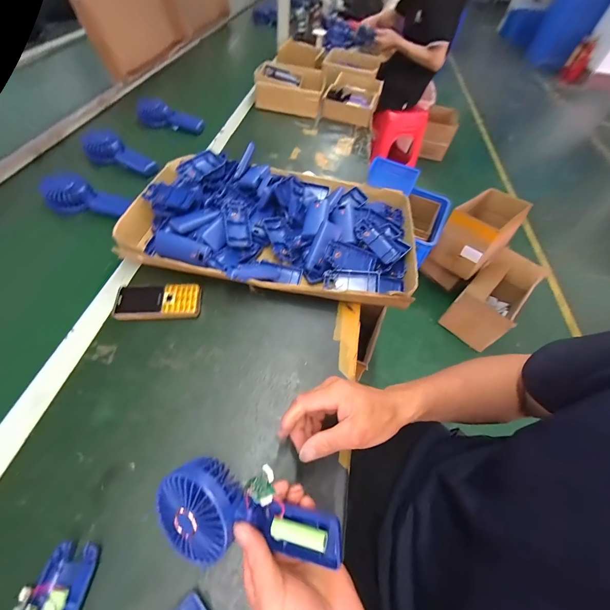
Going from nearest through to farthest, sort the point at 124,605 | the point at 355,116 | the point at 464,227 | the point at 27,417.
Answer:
the point at 124,605
the point at 27,417
the point at 355,116
the point at 464,227

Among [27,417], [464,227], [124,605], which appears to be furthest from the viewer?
[464,227]

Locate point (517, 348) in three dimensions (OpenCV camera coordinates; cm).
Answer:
(112.5, 23.3, 152.6)

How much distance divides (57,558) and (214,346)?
0.266 meters

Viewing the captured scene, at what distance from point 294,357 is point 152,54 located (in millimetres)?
1491

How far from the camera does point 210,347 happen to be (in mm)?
438

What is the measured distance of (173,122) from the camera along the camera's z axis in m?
0.826

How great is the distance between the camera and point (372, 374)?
123.2cm

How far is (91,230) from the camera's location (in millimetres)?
619

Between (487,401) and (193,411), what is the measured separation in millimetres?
392

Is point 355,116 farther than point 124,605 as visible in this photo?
Yes

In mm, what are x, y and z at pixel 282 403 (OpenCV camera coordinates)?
(-31, 136, 400)

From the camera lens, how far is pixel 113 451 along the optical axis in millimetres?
355

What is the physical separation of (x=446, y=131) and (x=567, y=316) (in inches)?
63.85

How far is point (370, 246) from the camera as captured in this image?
52.6cm

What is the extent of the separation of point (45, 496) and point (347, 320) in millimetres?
441

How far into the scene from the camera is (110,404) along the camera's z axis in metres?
0.385

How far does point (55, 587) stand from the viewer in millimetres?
275

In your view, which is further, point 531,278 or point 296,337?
point 531,278

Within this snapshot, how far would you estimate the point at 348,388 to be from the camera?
32.1 centimetres

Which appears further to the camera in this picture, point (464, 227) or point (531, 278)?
point (531, 278)

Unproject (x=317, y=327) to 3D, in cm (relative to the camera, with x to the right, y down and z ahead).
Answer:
(2.0, 3.7, 47.8)

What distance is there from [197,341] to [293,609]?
12.73 inches
